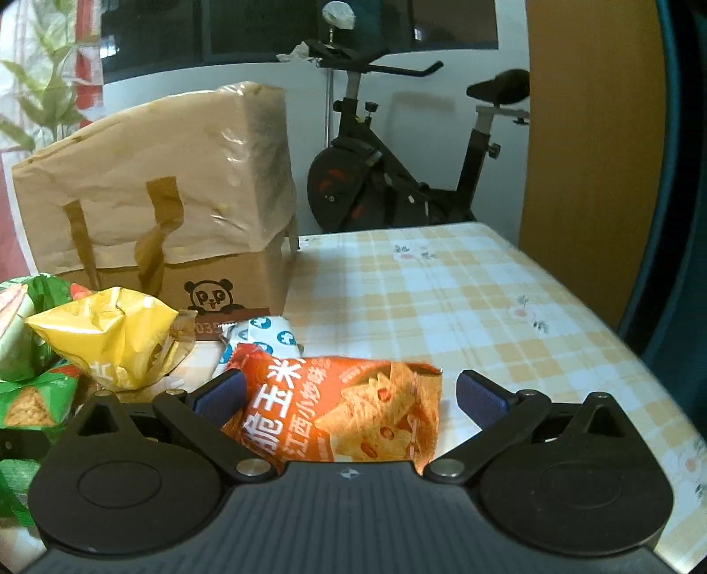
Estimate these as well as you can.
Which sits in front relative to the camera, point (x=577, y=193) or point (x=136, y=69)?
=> Of point (x=577, y=193) and point (x=136, y=69), the shallower in depth is point (x=577, y=193).
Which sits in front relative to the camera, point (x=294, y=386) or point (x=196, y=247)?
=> Of point (x=294, y=386) and point (x=196, y=247), the shallower in depth is point (x=294, y=386).
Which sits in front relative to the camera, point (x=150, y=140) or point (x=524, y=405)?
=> Of point (x=150, y=140) and point (x=524, y=405), the shallower in depth is point (x=524, y=405).
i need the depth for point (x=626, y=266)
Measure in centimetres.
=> From the viewpoint of this photo, point (x=626, y=266) is 50.5 cm away.
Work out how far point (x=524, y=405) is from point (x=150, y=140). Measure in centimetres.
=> A straight line from point (x=524, y=405) to point (x=150, y=140) would be 27.1 cm long.
